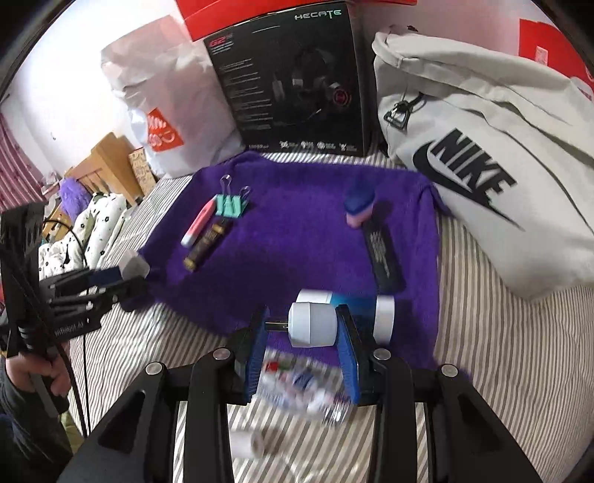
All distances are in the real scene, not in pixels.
[request] If I drew a straight line from the point at (368, 360) to the point at (356, 271), how long would it be? Round it. Answer in a sentence.
[reply] The point at (368, 360) and the point at (356, 271) are 15 cm apart.
[request] If I drew a straight line from the point at (195, 425) to the point at (475, 378), how long would it be? Round it. Answer in a sentence.
[reply] The point at (195, 425) and the point at (475, 378) are 21 cm apart.
[request] If I drew a straight line from the point at (170, 329) to the point at (369, 339), how long would it be? Round it. Answer in a sentence.
[reply] The point at (170, 329) and the point at (369, 339) are 23 cm apart.
[request] Measure how much further back the point at (170, 329) is relative to the point at (475, 378). Round it. Answer in a sentence.
[reply] Behind the point at (475, 378), at a greater camera distance, sits the point at (170, 329), by 9 cm.
[request] Need to know if the point at (195, 425) is further from the camera than the point at (368, 360). Return a boolean.
[reply] False
[request] Compute the depth of the point at (369, 339) in camera coordinates. Round it. Answer in a sentence.
[reply] From where the picture was taken, the point at (369, 339) is about 9 cm away.
[request] Estimate the camera's range to the point at (356, 271). Round it. Answer in a sentence.
[reply] The point at (356, 271) sits 21 cm from the camera.
